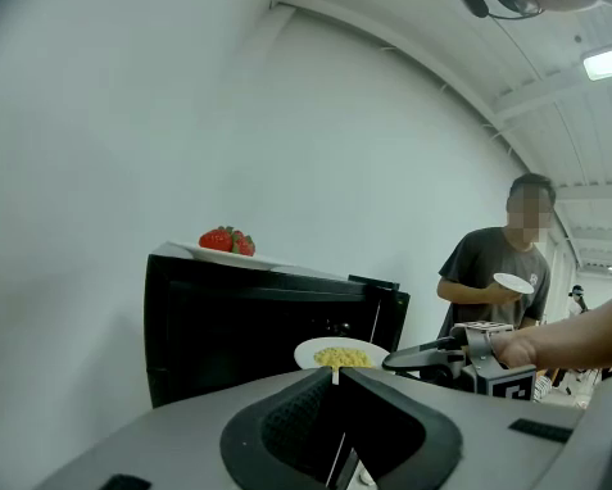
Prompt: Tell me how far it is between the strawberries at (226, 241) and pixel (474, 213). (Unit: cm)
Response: Around 180.6 cm.

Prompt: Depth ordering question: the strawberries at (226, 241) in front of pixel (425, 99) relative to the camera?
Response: Yes.

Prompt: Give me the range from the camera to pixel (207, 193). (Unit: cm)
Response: It's 87.5 cm away.

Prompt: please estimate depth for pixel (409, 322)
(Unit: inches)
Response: Depth: 44.7 in.

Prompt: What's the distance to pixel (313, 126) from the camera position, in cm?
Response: Roughly 98.2 cm from the viewpoint.

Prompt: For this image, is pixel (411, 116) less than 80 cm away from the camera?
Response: No.

